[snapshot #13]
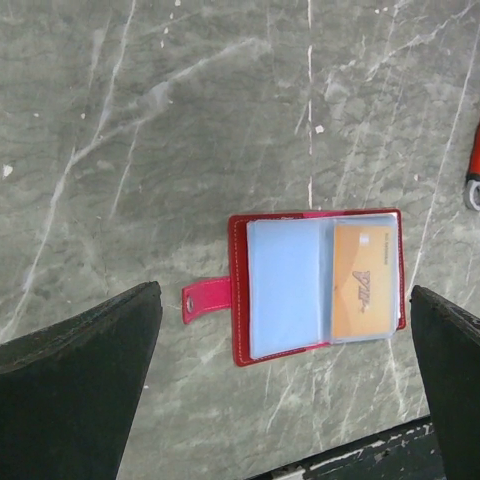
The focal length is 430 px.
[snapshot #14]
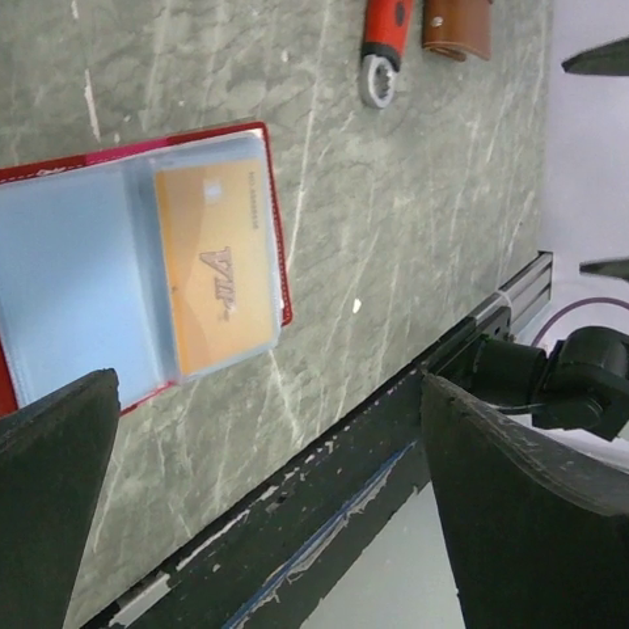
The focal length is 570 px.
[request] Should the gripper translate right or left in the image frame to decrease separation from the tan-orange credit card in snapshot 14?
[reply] Left.
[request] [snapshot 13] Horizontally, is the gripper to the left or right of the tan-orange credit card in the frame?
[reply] Left.
